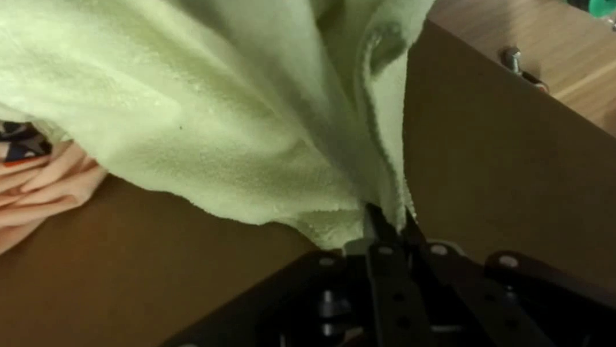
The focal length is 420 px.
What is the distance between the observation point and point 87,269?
0.874 feet

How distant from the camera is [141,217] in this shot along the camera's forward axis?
0.922 feet

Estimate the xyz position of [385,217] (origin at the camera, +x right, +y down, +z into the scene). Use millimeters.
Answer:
(28, 16, 154)

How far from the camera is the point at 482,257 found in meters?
0.170

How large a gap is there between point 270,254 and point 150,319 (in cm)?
7.3

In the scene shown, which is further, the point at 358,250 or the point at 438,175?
the point at 438,175

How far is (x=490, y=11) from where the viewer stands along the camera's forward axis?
37.6 cm

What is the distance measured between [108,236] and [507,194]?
9.52 inches

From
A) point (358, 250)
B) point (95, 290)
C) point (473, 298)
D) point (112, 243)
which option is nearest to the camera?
point (473, 298)

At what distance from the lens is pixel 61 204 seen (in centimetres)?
28.6

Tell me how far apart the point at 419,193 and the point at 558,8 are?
32.7 cm

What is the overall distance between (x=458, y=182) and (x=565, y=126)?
5.7 cm

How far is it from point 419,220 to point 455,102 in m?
0.075

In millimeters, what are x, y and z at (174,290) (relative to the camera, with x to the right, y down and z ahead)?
(-74, 65, 233)

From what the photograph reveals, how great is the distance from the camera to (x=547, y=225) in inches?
6.66

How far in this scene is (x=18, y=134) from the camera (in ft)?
0.860

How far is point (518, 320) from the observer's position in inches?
3.51

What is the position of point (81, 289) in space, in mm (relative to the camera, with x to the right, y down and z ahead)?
(-137, 70, 256)

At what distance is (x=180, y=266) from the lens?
9.59 inches

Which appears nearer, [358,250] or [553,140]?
[358,250]

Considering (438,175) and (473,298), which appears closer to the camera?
(473,298)

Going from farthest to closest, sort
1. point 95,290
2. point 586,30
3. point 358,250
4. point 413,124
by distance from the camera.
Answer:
point 586,30
point 95,290
point 413,124
point 358,250
